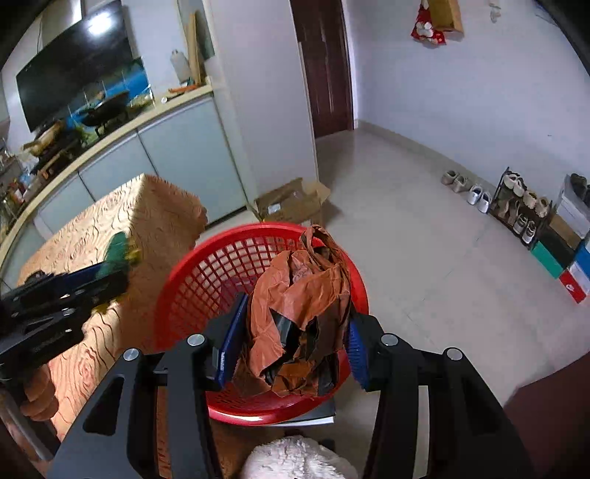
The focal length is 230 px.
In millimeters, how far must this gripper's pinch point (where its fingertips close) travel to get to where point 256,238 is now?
145

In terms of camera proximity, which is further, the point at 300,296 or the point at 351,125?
the point at 351,125

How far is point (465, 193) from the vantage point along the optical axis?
46.49 inches

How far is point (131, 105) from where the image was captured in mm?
916

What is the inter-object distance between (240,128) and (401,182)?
3.564 ft

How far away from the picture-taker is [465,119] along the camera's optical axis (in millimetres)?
1035

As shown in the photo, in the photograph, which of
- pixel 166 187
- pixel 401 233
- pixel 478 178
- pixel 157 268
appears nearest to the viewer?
pixel 157 268

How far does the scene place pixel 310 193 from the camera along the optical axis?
0.964m

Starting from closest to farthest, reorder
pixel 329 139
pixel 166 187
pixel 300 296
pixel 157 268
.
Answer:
1. pixel 300 296
2. pixel 157 268
3. pixel 166 187
4. pixel 329 139

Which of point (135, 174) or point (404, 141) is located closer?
point (135, 174)

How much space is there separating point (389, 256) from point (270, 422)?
38.68 inches

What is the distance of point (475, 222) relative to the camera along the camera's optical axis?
1.015 metres

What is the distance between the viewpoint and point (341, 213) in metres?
1.218

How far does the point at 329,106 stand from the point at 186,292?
6.757ft

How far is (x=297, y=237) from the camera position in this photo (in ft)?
0.802

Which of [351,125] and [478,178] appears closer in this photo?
[478,178]

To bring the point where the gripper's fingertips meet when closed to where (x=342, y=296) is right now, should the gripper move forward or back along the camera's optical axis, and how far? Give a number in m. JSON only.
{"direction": "back", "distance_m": 0.038}

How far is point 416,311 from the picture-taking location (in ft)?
2.579

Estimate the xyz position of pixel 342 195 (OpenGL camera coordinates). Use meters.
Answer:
(0.294, 0.278, -1.324)

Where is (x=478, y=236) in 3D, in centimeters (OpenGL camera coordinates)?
(102.8, 3.0, -94.8)

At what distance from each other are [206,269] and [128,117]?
46.90 inches

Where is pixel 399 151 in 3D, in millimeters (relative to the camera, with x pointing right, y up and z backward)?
(876, 747, -1623)

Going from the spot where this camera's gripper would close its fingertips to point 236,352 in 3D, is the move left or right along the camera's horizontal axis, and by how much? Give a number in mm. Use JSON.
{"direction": "left", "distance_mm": 24}

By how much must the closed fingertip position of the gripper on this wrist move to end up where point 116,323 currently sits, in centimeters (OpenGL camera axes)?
(-19.7, -5.4, -5.3)

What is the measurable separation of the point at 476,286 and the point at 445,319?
256 mm

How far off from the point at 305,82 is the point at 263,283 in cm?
92.0

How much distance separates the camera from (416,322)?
756 millimetres
